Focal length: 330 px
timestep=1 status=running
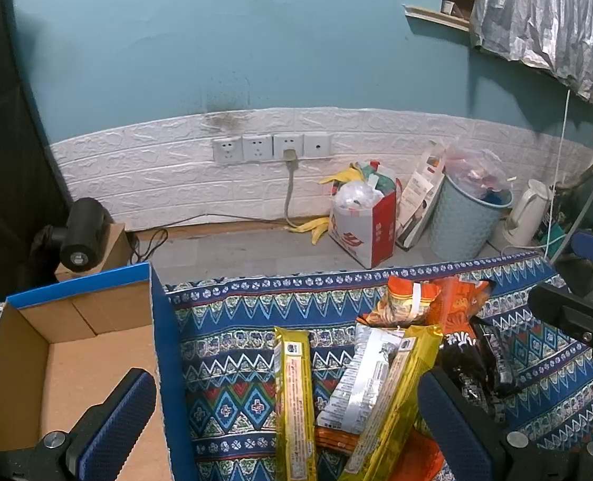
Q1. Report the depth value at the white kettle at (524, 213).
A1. about 994 mm

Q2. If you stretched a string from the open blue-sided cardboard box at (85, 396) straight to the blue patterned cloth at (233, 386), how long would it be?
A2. about 202 mm

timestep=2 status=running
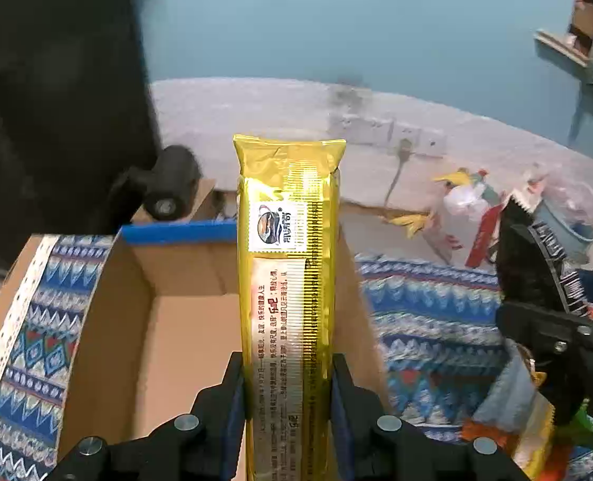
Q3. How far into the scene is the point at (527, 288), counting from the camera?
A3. about 119 mm

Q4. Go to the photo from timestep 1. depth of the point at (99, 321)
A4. about 362 mm

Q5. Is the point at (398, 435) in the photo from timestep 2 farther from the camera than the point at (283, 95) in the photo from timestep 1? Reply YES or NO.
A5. NO

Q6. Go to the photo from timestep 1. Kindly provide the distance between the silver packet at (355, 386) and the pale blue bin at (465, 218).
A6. about 754 mm

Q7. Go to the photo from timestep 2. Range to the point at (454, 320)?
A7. about 355 mm

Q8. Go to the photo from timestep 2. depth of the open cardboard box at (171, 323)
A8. about 340 mm

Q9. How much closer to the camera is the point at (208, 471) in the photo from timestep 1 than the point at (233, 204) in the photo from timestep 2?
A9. 774 mm

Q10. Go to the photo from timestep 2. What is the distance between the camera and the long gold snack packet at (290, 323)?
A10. about 97 mm

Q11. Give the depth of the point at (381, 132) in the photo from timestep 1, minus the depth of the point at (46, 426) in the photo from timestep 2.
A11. 672 mm

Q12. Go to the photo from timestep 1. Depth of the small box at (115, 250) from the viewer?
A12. about 890 mm

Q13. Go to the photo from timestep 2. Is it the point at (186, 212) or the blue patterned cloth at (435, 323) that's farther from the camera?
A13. the point at (186, 212)

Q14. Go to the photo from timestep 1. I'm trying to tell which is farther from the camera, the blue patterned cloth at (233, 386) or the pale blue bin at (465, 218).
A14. the pale blue bin

